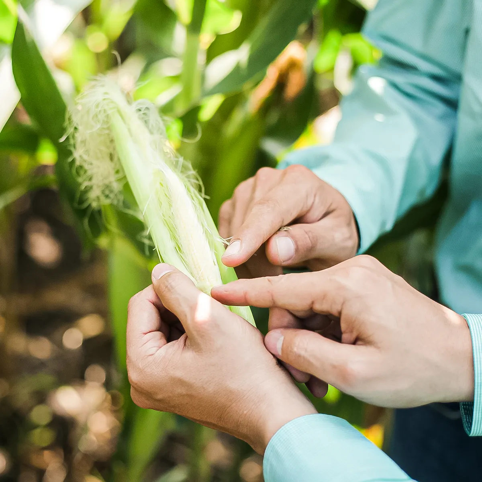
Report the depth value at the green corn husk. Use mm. 404 mm
